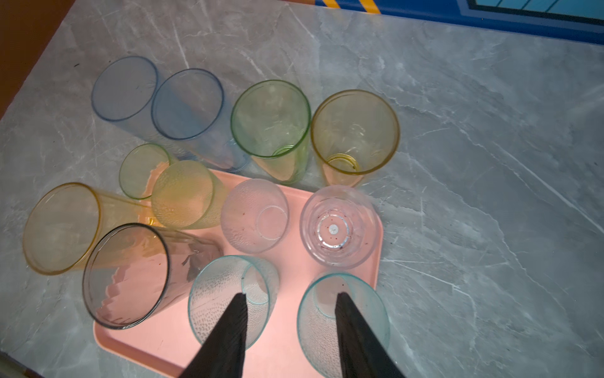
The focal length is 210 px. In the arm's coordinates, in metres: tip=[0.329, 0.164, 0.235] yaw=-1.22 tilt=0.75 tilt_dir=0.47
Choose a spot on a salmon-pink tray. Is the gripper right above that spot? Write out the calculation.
Salmon-pink tray: at (160, 344)
Where the gripper would land: (313, 268)
Error right in the image ≈ -0.219 m
Error up in the image ≈ -0.099 m
Image right, in the arm's axes = (cos(yaw), sin(yaw)) = (cos(-1.22), sin(-1.22)) = (0.344, -0.939)
Image up, in the arm's axes = (-sin(yaw), cos(yaw)) = (0.939, 0.344)
Move = error right × image right + error up × image up = -0.219 × (0.344, -0.939) + (-0.099) × (0.939, 0.344) = (-0.168, 0.172) m
Target = tip + move = (0.329, 0.164) + (-0.168, 0.172) = (0.161, 0.336) m
Distance to move = √((-0.168)² + 0.172²) = 0.240 m
Lined up (within 0.02 m)? 0.240 ≥ 0.02, so no
